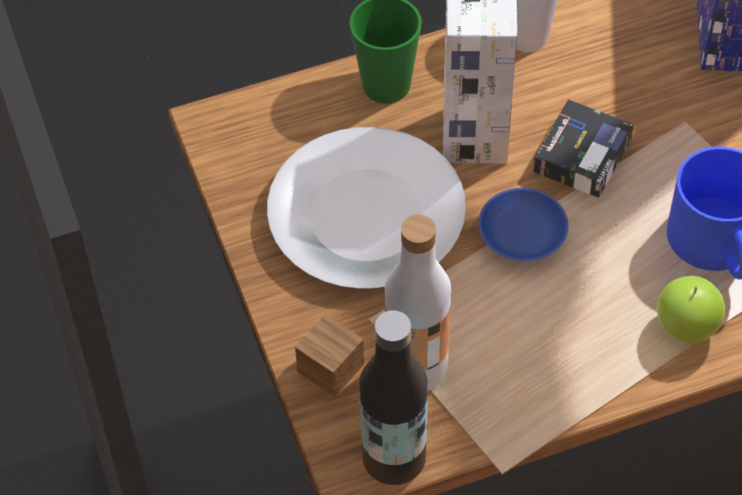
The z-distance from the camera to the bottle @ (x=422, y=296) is 160 centimetres.
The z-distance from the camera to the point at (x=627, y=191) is 186 centimetres.
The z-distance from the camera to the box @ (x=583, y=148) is 186 centimetres.
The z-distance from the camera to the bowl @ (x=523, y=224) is 183 centimetres.
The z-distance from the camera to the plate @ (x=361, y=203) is 186 centimetres.
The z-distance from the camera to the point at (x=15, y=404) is 247 centimetres.
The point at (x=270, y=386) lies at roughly 248 centimetres from the camera.
